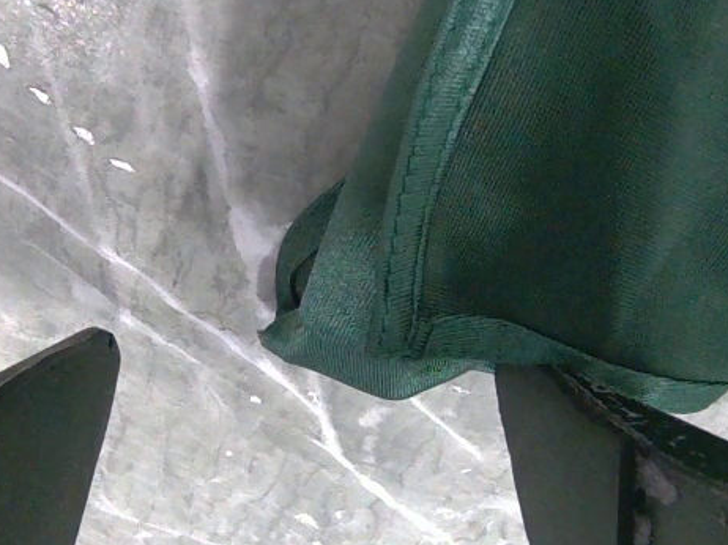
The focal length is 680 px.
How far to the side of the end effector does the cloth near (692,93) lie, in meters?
right: 0.057 m

